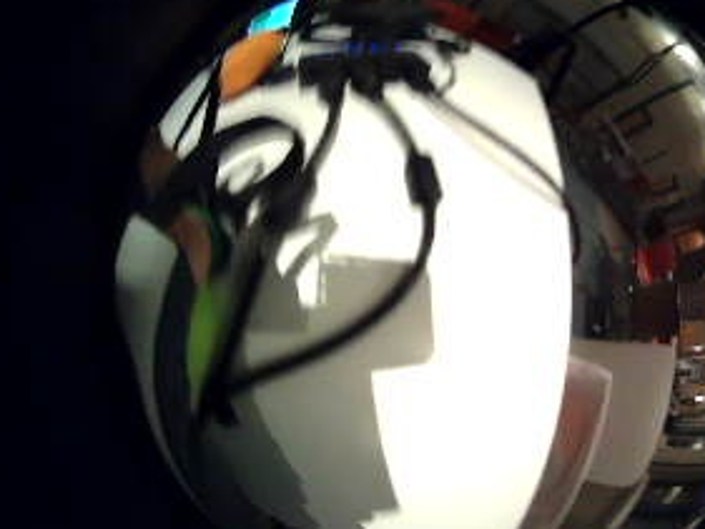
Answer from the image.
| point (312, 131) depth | 4 inches |
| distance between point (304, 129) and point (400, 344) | 5 inches |
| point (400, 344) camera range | 3 inches |
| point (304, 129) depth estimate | 4 inches |
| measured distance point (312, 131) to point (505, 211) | 5 inches |
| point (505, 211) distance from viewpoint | 3 inches |
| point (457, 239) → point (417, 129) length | 3 inches |
